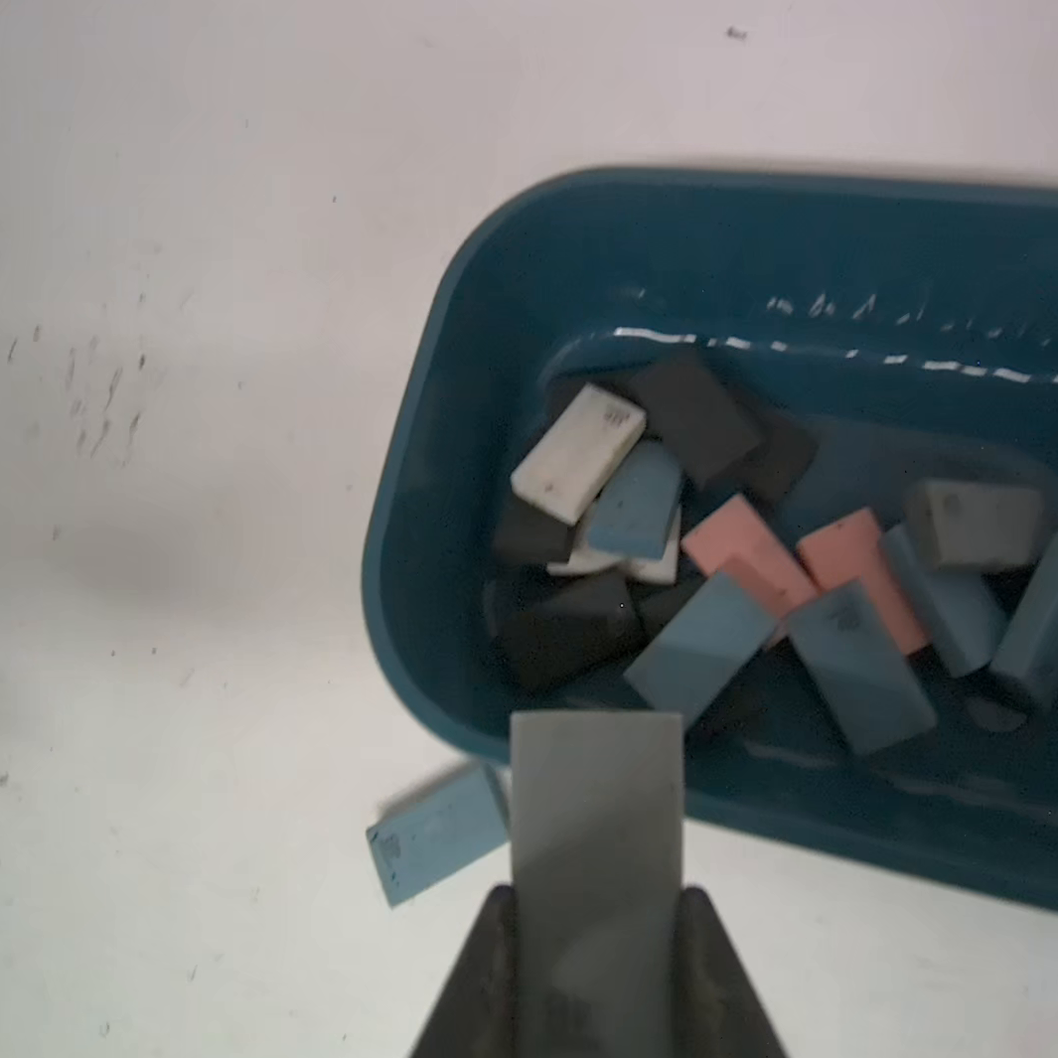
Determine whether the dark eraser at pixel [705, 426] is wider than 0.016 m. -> yep
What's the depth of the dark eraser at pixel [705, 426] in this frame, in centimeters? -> 22.1 cm
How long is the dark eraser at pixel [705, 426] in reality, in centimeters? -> 4.5 cm
